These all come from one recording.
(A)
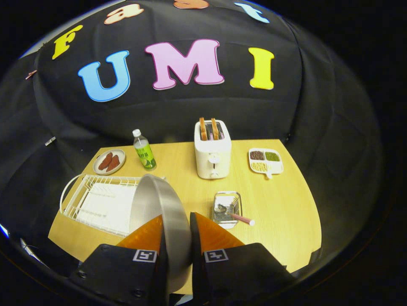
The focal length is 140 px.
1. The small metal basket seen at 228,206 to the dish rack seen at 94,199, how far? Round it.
52 centimetres
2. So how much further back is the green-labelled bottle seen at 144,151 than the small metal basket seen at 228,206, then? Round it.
12 centimetres
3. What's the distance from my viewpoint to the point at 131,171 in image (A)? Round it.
56 centimetres
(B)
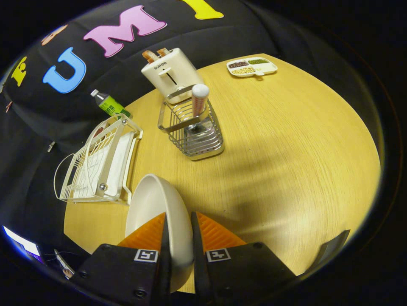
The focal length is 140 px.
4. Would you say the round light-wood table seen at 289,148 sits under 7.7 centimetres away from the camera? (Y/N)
N
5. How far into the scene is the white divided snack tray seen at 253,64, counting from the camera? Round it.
32 centimetres
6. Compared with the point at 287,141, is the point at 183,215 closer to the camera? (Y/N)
Y
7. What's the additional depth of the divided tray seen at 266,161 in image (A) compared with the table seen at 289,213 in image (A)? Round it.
18 centimetres
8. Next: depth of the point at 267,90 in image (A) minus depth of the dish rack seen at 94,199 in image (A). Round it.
22 centimetres
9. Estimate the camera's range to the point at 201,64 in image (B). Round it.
55 centimetres
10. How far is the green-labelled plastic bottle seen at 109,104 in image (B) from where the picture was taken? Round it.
38 centimetres
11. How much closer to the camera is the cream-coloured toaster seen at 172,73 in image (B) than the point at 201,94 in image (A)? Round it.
35 centimetres
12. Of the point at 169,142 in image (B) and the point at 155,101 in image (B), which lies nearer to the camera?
the point at 169,142 in image (B)
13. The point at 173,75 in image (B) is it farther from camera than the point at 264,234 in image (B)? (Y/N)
Y
